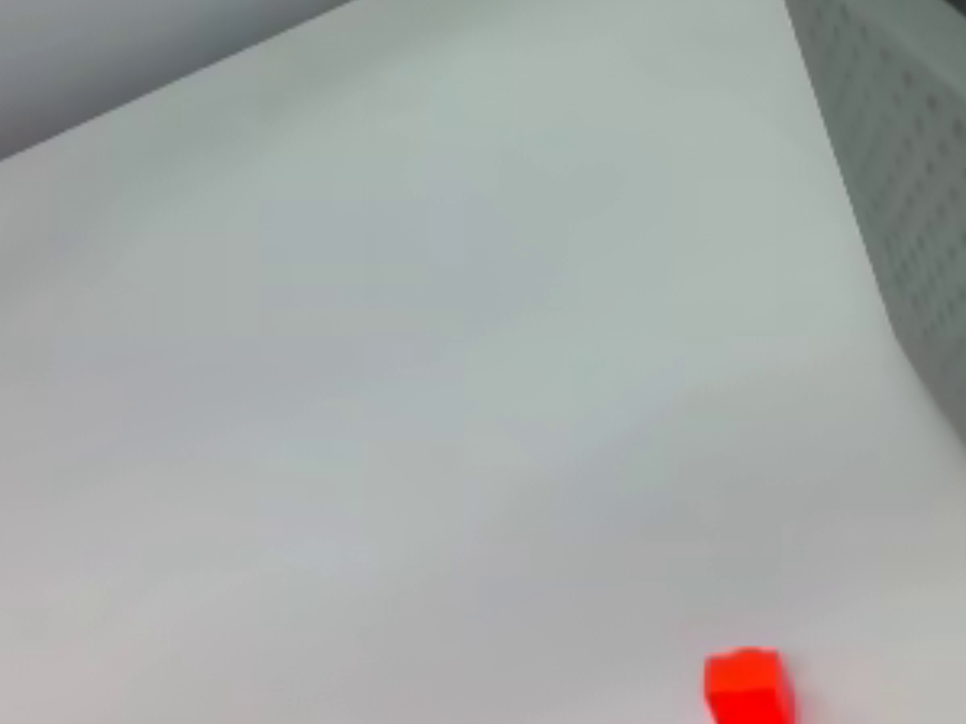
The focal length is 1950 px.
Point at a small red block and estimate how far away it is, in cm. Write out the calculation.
Location: (747, 690)
Endpoints: (705, 694), (789, 694)
Size in pixels = 789 - 705 = 84 px
Physical size ≈ 1.7 cm
Depth = focal length × physical size / size in pixels = 1950 × 1.7 / 84 = 39.5 cm
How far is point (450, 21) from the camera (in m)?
0.714
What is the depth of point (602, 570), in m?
0.463
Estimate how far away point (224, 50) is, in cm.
78.6
